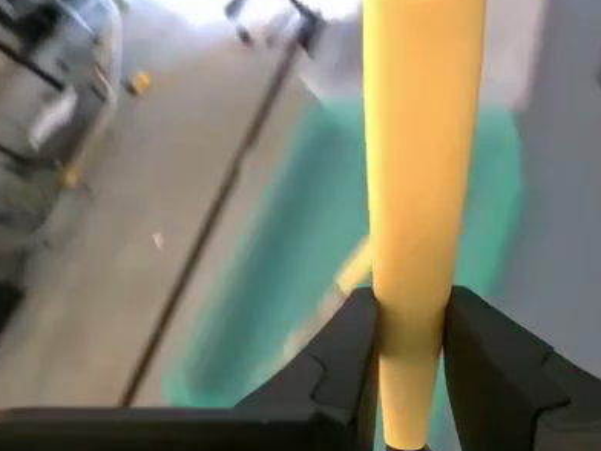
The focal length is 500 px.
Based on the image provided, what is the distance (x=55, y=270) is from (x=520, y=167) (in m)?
2.557

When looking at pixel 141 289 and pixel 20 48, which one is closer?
pixel 141 289

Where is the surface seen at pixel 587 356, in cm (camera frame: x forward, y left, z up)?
(26.4, -16.3, -7.5)

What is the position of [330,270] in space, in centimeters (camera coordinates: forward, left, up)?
(39.9, -2.5, -3.6)

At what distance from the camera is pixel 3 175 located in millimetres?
3094

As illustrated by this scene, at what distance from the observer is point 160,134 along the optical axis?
100.87 inches

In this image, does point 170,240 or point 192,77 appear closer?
point 170,240

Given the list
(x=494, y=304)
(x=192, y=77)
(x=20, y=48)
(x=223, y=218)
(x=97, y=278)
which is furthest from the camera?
(x=20, y=48)

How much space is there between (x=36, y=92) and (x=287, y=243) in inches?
137.13

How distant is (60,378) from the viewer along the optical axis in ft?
6.857

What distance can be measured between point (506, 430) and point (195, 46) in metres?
2.965

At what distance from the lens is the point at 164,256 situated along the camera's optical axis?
205.7 cm

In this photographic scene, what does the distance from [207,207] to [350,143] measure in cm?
165.2

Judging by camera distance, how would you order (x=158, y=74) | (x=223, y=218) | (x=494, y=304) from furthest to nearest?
(x=158, y=74) → (x=223, y=218) → (x=494, y=304)

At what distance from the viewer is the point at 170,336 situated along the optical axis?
182.6 centimetres

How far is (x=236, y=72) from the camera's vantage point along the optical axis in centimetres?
240.7

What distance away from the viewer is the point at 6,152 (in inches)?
118.65

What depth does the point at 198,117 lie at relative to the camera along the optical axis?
241.4 cm

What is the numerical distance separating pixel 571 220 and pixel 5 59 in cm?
365.8

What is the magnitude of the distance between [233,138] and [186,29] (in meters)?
1.172

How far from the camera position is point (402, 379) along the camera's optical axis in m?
0.104

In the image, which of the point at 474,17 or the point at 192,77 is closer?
the point at 474,17

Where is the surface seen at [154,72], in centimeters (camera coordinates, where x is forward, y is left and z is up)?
(293.2, 82.1, 86.8)
